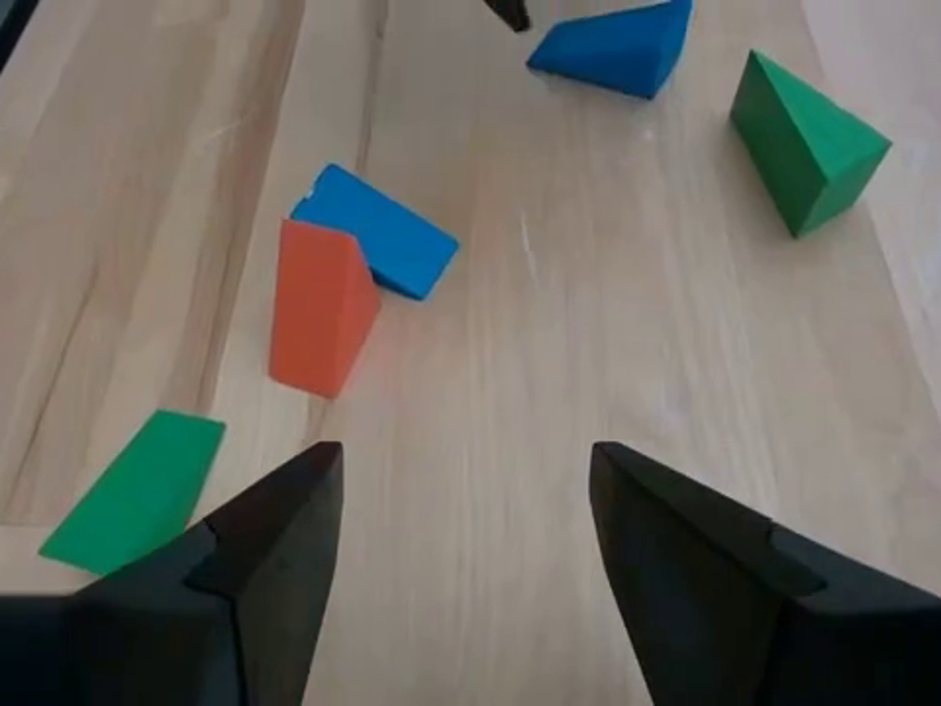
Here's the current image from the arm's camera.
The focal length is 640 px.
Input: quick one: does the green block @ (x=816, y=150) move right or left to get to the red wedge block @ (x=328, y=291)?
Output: Left
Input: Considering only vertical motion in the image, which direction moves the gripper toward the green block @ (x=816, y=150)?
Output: Up
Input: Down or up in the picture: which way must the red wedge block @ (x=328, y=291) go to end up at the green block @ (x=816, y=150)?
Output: Up
